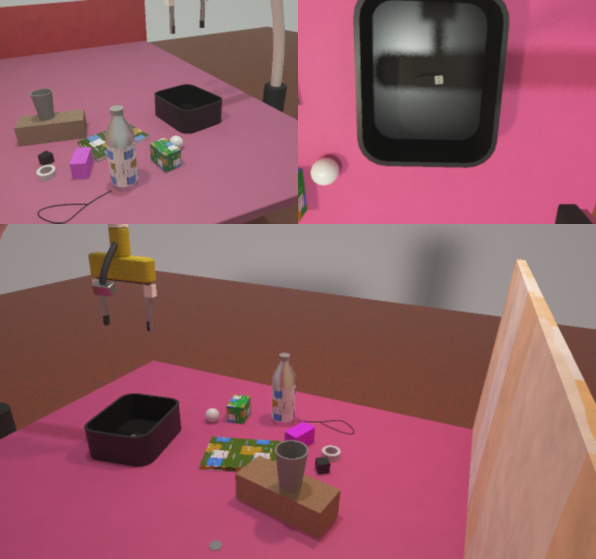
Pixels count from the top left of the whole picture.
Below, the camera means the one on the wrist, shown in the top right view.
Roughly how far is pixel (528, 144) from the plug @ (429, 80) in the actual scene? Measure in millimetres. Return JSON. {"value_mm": 188}
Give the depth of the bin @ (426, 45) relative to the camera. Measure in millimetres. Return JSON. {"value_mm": 388}
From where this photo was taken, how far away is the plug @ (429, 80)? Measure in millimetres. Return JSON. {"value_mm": 392}
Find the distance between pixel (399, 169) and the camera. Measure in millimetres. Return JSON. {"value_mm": 437}
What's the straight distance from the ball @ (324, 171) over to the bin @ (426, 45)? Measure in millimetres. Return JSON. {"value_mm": 230}
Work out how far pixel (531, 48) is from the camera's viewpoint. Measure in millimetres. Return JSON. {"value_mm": 406}
